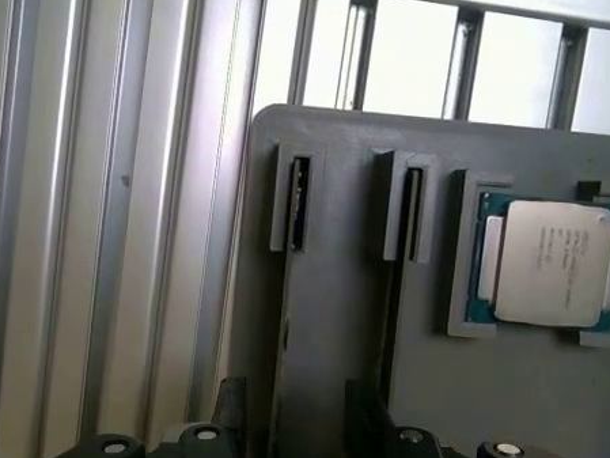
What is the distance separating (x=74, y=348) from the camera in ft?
0.637

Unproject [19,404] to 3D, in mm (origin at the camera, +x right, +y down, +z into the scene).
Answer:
(-109, 67, 192)

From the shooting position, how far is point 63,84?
0.621 ft

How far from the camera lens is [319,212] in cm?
19.3

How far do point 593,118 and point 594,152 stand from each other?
1.5cm

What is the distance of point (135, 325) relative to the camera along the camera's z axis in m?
0.197

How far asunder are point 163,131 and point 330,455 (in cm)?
13.5

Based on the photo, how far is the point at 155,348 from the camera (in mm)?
199

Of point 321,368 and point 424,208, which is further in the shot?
point 321,368

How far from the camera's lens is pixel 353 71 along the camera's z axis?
7.94 inches

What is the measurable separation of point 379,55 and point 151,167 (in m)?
0.094

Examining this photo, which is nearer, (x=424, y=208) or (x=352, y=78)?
(x=424, y=208)

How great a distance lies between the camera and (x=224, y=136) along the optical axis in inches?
7.77

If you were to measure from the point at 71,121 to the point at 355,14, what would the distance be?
0.113m

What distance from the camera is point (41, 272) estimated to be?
0.191 metres

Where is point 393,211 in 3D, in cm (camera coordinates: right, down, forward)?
(2.8, -0.6, 17.5)

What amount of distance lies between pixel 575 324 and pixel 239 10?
163 mm

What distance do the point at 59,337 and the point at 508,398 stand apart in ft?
0.559

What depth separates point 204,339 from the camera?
0.656 ft

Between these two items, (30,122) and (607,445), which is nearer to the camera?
(30,122)

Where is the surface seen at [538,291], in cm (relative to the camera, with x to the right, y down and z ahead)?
(7.9, 2.1, 18.9)
